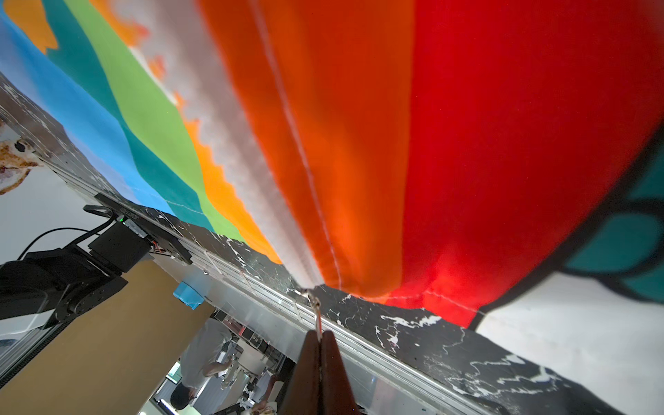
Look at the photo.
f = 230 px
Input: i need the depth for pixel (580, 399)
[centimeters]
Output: I'd say 11.0 cm.
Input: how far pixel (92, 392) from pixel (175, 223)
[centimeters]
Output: 110.3 cm
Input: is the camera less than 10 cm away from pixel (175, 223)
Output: Nope
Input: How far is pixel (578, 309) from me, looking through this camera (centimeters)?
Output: Depth: 6.8 cm.
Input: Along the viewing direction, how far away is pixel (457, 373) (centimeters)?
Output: I'd estimate 16.2 cm.
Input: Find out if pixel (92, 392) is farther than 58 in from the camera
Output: Nope
